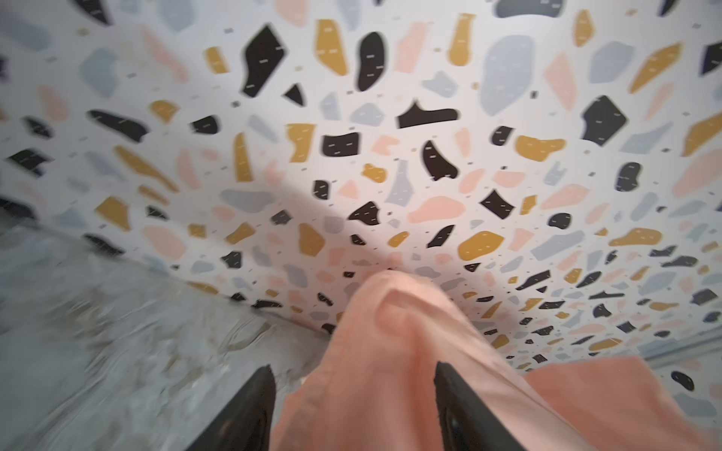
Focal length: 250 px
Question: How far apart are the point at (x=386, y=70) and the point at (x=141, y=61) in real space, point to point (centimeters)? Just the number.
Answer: 22

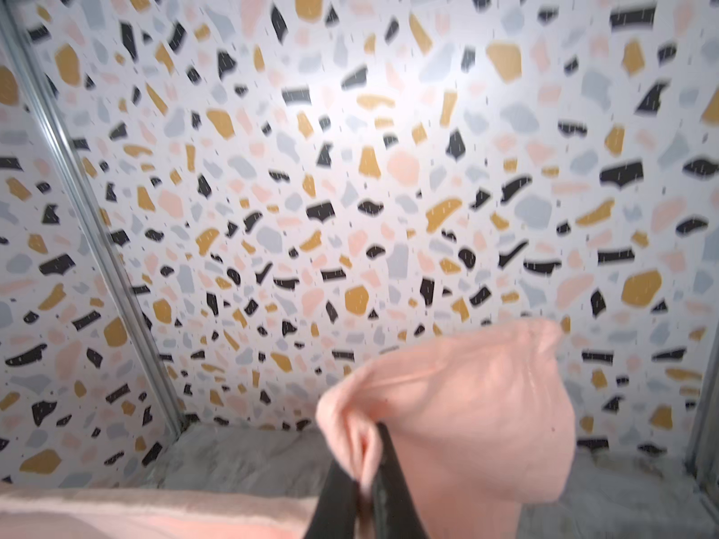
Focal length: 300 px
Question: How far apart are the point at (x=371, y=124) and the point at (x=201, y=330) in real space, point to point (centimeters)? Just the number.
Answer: 60

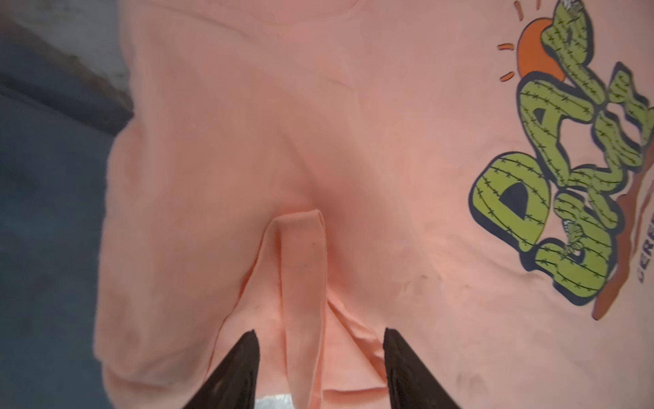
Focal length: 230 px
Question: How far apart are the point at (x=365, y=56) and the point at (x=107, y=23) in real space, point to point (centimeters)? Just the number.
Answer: 14

